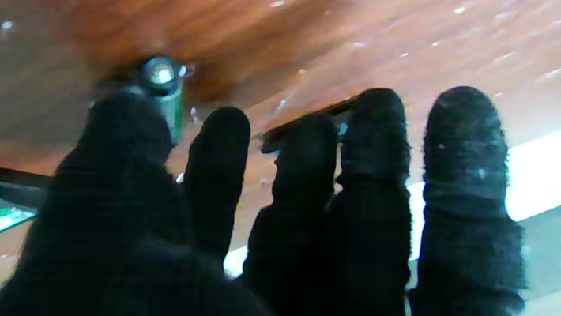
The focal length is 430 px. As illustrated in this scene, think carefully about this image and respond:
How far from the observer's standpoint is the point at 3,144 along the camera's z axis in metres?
0.118

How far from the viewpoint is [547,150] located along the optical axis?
0.514m

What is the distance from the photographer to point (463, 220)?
102 millimetres

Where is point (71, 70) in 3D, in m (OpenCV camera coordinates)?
(-0.052, -0.022, 0.100)

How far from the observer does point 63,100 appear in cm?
11.0

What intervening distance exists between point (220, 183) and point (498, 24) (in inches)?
4.66

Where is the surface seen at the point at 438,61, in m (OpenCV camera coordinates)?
(0.061, -0.038, 0.179)

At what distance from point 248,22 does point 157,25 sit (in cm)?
2.4

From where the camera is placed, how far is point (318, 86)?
15.9 centimetres

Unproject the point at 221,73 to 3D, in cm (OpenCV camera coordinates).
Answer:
(-1.8, -2.5, 12.7)

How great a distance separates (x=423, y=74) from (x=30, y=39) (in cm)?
14.9

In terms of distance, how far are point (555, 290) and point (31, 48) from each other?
54.5 cm

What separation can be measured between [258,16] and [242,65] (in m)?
0.021

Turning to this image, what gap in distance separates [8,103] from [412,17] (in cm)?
11.9

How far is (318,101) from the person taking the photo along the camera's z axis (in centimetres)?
17.1

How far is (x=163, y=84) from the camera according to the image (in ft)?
0.371

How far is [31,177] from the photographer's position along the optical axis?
0.143 m

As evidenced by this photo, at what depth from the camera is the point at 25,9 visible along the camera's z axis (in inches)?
3.09
